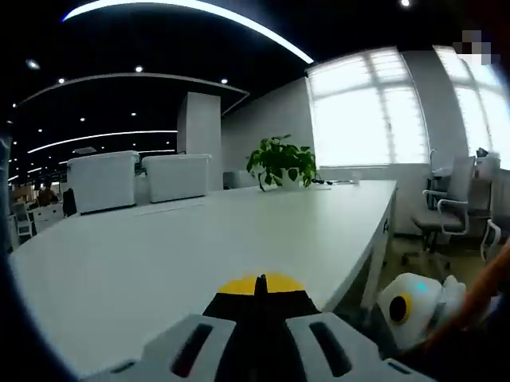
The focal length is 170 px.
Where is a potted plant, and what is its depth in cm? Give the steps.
Position in the image: (284, 163)
Edges: (247, 165), (314, 159)
Size in the image = √((314 - 247)² + (165 - 159)²) = 67 px
Real size ≈ 39.6 cm
Depth = focal length · real size / size in the image = 170 · 39.6 / 67 = 100.5 cm
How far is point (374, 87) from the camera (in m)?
1.675
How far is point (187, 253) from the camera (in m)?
0.204
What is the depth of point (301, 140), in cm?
277.8
